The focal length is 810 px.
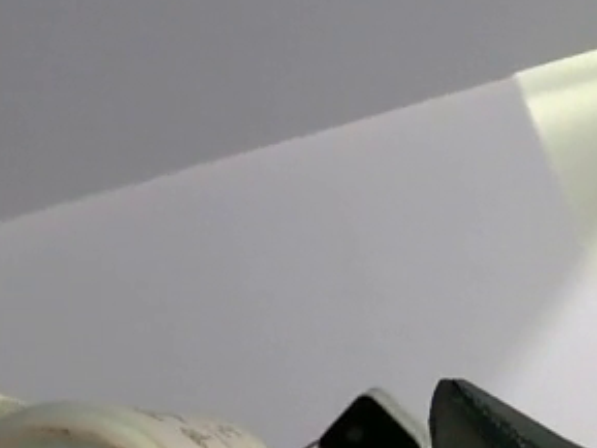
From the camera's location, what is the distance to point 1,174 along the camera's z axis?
830 mm

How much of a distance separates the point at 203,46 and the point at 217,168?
0.22 metres

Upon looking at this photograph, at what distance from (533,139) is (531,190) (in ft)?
0.22

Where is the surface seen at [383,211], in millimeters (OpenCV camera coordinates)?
(94, -12, 936)

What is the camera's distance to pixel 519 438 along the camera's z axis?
4.33 inches

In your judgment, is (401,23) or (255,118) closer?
(401,23)

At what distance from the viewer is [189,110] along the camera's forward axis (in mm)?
844

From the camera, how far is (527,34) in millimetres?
924

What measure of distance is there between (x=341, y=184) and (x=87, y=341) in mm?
339

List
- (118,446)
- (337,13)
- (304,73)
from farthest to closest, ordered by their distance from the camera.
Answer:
(304,73)
(337,13)
(118,446)

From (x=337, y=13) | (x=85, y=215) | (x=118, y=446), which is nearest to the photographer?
(x=118, y=446)

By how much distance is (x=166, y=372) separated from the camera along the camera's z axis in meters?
0.85

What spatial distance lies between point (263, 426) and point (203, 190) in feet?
0.92

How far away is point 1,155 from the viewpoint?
80.4 centimetres

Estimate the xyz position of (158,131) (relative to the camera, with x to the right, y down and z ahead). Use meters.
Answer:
(-0.149, -0.097, 0.856)

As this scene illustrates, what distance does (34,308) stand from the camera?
0.88 m

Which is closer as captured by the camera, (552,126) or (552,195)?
(552,195)

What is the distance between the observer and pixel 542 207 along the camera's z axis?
3.098 feet

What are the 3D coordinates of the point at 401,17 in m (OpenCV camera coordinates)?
(0.099, -0.201, 0.824)

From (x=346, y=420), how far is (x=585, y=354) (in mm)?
564

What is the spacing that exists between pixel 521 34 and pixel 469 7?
0.10 metres

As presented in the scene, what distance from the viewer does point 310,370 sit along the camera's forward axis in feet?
2.83

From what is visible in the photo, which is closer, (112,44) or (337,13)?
(112,44)
